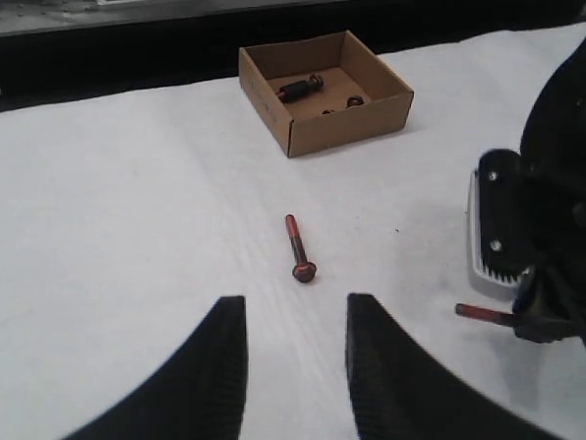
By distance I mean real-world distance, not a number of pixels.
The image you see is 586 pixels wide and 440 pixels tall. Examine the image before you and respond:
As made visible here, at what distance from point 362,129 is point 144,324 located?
300mm

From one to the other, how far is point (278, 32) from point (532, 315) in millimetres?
506

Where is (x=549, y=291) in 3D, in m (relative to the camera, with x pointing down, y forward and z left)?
(0.038, 0.262, -0.135)

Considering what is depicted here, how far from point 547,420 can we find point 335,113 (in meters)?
0.32

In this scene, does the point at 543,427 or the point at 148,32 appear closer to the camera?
the point at 543,427

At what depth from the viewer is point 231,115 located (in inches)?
21.75

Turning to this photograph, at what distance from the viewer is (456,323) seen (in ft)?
1.28

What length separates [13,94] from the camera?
0.56 meters

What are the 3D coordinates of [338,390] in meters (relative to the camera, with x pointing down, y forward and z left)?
(0.118, 0.346, -0.032)

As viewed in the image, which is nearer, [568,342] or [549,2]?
[568,342]

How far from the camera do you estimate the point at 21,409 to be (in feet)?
1.05

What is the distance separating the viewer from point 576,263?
25.1 cm

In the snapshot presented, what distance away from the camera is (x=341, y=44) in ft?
2.03

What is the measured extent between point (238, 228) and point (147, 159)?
0.429 ft

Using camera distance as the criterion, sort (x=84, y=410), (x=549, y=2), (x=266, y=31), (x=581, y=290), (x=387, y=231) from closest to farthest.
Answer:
(x=581, y=290) → (x=84, y=410) → (x=387, y=231) → (x=266, y=31) → (x=549, y=2)

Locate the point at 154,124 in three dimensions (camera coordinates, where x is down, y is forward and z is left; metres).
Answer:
(-0.105, 0.531, 0.152)

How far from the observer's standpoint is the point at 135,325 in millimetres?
366

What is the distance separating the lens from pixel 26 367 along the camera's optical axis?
13.36 inches

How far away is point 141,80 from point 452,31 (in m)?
0.48

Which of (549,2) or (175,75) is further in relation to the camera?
(549,2)

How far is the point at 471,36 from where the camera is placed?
75.6 cm

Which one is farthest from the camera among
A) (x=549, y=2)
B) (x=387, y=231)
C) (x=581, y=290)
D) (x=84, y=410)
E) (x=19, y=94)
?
(x=549, y=2)

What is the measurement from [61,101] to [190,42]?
0.17m
